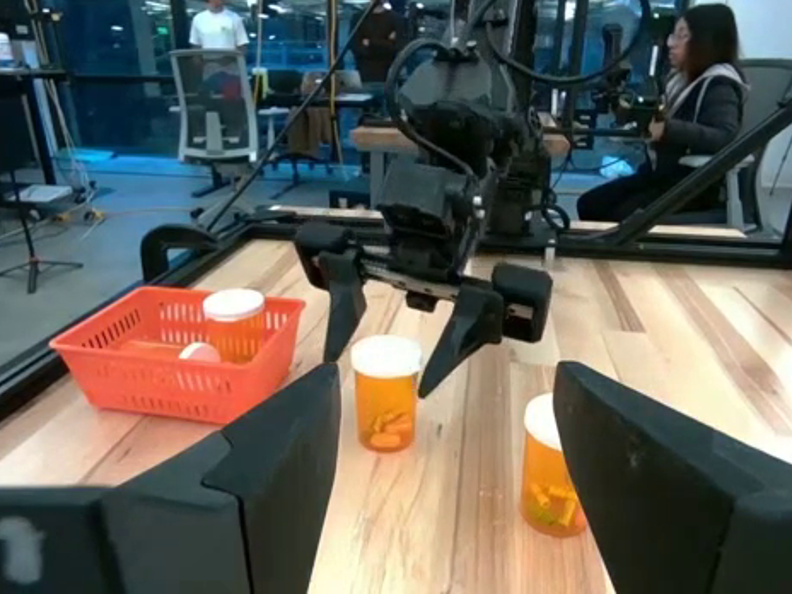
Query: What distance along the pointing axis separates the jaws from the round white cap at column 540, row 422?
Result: The round white cap at column 540, row 422: 15.0 centimeters.
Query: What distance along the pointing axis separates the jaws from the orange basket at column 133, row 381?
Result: The orange basket at column 133, row 381: 23.5 centimeters.
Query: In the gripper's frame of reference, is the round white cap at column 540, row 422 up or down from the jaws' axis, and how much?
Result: It's 10.5 centimeters down in the gripper's frame.
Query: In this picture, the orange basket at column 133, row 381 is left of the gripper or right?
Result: Left, as far as I can tell.
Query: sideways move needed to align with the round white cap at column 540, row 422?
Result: 6.1 centimeters to the right or so.
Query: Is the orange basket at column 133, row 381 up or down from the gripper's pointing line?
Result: Move the gripper down.
